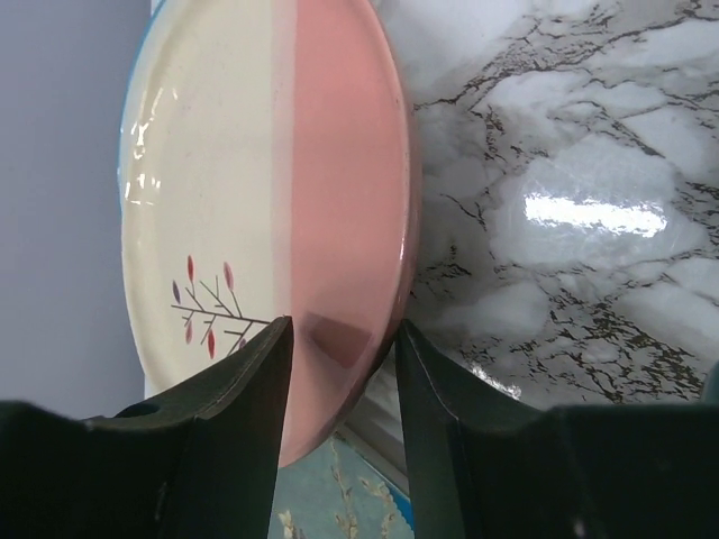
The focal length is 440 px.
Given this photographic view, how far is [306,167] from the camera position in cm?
19.0

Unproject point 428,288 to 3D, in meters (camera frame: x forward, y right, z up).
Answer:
(0.169, 0.025, -0.005)

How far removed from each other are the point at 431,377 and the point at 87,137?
30.1cm

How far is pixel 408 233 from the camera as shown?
13.9 centimetres

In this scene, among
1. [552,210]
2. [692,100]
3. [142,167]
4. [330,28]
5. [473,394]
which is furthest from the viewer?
[142,167]

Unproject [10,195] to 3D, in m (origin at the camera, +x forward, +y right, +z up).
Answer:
(0.265, -0.215, 0.048)

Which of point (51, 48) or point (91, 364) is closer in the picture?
point (51, 48)

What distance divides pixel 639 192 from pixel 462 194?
55 millimetres

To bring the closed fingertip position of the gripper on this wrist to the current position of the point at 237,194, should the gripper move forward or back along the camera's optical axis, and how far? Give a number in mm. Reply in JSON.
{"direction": "forward", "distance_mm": 72}

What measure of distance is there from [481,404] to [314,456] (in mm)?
152

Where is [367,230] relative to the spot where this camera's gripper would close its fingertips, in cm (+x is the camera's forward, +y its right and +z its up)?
(0.5, 0.8, 3.4)

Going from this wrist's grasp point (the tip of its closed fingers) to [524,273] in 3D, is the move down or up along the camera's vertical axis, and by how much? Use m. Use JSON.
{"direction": "up", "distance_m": 0.019}

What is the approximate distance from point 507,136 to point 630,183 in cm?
4.1

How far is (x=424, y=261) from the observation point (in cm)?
16.9

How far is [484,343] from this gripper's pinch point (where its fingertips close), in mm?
51

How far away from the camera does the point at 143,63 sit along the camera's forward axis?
234 mm

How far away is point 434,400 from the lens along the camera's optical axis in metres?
0.08

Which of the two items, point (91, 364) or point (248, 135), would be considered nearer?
point (248, 135)

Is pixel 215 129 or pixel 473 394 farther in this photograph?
pixel 215 129

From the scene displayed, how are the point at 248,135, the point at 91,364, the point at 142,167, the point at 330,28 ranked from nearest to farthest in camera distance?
1. the point at 330,28
2. the point at 248,135
3. the point at 142,167
4. the point at 91,364

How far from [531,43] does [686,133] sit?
53 millimetres

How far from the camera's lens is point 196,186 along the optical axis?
0.779ft

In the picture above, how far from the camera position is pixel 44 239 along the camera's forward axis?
0.935ft

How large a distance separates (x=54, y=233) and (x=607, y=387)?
1.066 ft

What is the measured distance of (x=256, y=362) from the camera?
10.4 cm

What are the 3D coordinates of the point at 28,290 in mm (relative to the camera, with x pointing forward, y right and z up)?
(284, -218, -10)

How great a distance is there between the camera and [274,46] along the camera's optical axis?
0.645ft
